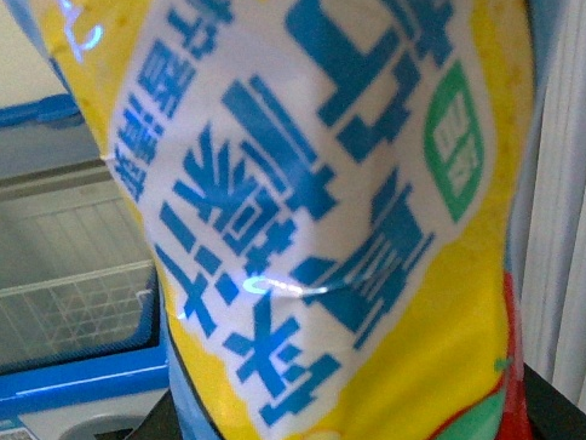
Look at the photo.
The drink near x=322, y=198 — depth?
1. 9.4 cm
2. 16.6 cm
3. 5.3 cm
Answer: 3.
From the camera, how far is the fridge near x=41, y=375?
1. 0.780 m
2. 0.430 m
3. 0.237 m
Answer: 2.
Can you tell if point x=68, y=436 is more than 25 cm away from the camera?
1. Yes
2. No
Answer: 1.
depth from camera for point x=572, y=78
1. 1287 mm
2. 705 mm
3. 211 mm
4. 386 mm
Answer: 4.
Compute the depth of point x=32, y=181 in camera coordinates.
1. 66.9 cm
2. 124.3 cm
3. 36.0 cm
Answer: 1.
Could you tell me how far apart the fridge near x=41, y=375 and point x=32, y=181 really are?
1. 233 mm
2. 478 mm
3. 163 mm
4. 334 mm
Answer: 4.
